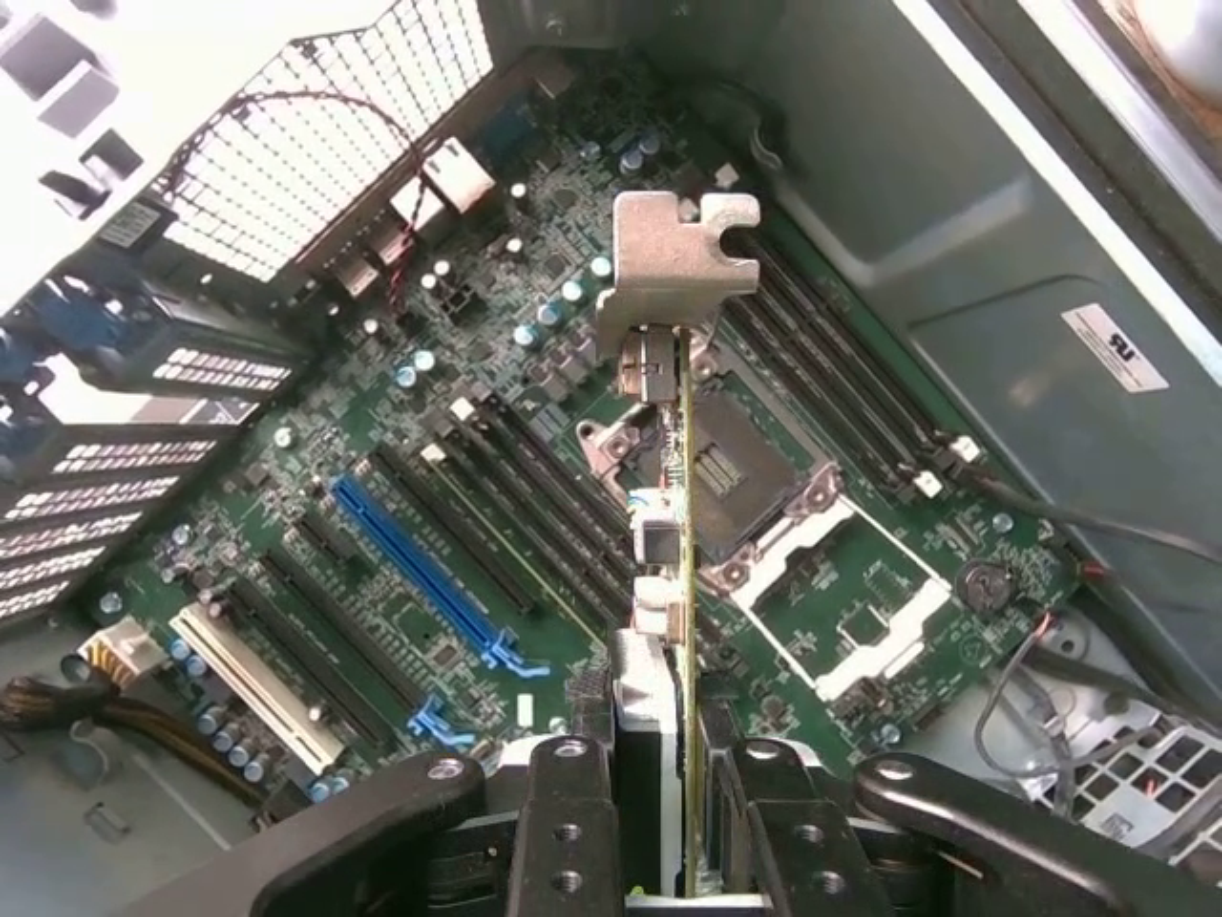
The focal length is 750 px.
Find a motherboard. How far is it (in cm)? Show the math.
Pixel: (388, 581)
Opposite edges: (311, 791), (848, 295)
Size in pixels = √((848 − 311)² + (791 − 295)²) = 731 px
Real size ≈ 30.1 cm
Distance from the camera = focal length × real size ÷ size in pixels = 750 × 30.1 ÷ 731 = 30.9 cm
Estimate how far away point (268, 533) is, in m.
0.308
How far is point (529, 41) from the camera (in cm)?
25.0
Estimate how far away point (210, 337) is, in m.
0.221
